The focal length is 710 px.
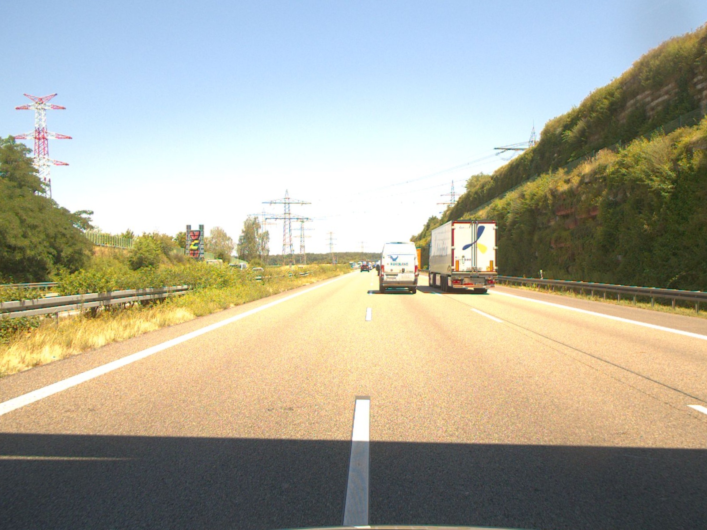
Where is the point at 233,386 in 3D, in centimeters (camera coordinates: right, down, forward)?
(-150, 146, 903)

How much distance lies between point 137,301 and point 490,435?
16149 millimetres

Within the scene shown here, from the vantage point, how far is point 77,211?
225ft

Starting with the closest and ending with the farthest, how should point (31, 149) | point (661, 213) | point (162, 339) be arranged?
1. point (162, 339)
2. point (661, 213)
3. point (31, 149)

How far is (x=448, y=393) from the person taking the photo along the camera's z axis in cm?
854

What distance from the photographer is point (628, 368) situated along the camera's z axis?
1068cm

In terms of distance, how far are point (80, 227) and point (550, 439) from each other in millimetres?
67144

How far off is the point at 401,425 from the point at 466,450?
1.00 metres

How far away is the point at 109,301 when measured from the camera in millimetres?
18064

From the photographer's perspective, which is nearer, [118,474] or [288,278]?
[118,474]

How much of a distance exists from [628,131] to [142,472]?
57.6 m

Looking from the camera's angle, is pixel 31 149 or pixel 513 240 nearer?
pixel 31 149

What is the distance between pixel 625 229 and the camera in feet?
130

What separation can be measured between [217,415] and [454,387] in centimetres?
316

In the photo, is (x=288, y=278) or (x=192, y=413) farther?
(x=288, y=278)

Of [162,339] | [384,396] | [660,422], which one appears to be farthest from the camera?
[162,339]

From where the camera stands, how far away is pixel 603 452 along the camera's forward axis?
5805 millimetres

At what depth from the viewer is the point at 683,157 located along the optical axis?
1324 inches

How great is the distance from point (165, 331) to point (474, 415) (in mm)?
10414

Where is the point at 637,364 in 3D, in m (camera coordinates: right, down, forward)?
(4.45, 1.48, 11.04)

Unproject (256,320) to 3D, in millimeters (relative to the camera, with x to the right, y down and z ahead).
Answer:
(-2606, 1428, 19271)

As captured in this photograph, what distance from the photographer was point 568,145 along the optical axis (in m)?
72.8

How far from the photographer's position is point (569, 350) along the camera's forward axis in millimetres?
13011
